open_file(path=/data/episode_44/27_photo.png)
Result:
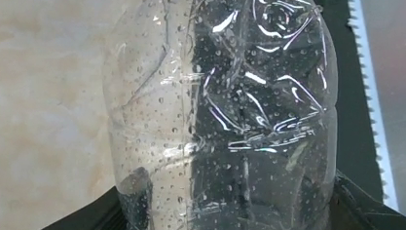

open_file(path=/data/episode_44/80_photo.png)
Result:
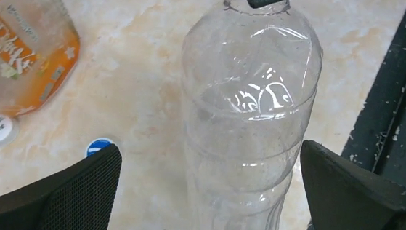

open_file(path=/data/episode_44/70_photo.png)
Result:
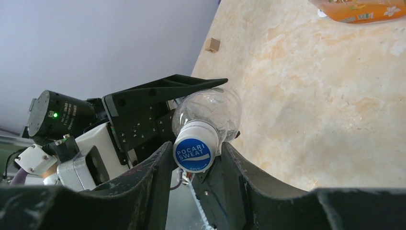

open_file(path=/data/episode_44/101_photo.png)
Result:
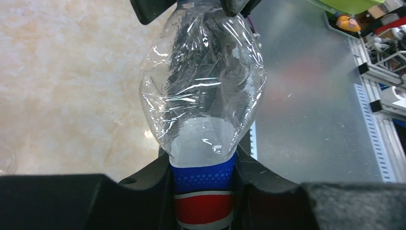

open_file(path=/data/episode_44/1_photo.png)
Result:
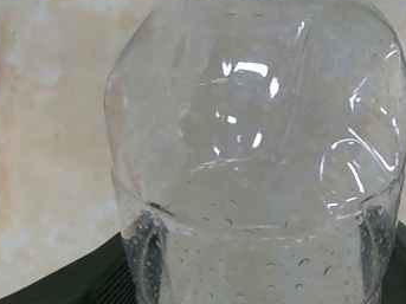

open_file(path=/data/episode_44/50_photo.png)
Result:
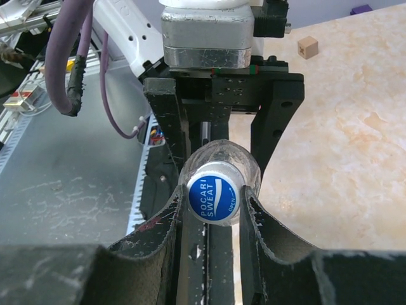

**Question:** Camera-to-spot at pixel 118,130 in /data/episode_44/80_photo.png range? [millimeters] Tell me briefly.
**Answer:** Approximately 304 millimetres.

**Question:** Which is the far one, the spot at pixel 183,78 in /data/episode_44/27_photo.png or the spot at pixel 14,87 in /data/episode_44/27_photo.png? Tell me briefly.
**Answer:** My answer is the spot at pixel 14,87 in /data/episode_44/27_photo.png.

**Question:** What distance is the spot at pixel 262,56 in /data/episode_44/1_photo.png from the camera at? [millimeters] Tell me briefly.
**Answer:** It's 85 millimetres away.

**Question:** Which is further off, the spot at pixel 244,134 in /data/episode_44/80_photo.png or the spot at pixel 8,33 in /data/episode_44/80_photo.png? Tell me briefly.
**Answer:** That would be the spot at pixel 8,33 in /data/episode_44/80_photo.png.

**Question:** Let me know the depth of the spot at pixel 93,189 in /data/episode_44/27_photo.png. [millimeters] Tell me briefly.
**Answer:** The depth is 281 millimetres.

